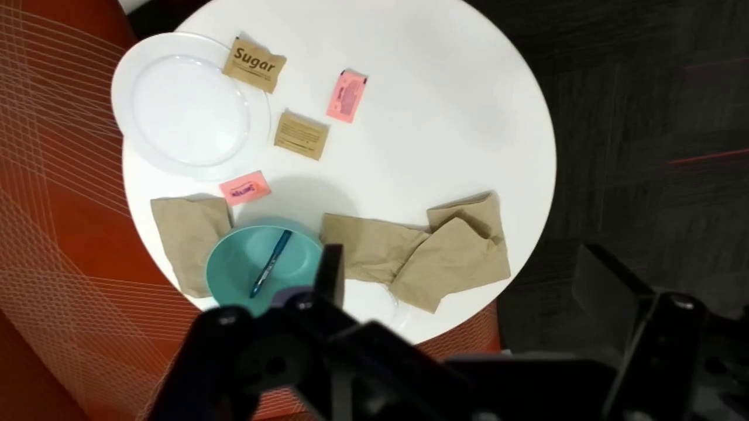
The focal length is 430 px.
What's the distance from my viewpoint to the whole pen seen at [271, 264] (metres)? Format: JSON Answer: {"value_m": 0.635}
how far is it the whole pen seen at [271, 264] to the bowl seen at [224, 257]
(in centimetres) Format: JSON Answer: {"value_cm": 6.6}
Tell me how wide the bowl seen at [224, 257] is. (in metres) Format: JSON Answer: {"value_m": 0.165}
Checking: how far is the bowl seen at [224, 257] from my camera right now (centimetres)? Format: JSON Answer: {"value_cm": 60.5}
